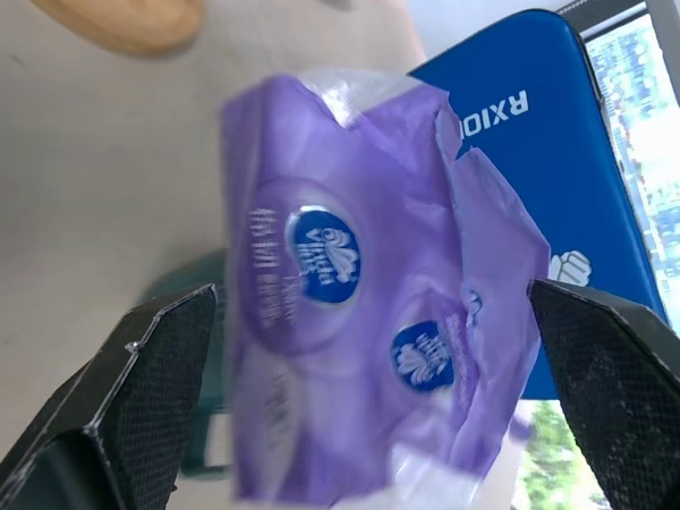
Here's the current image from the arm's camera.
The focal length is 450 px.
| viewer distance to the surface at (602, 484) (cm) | 8 |
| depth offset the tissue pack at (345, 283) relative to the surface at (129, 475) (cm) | 7 |
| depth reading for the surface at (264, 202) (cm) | 11 |
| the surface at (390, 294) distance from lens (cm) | 14 |
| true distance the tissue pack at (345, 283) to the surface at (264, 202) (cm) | 3 |
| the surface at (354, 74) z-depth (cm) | 14 |
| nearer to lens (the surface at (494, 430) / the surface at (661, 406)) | surface at (661, 406) |
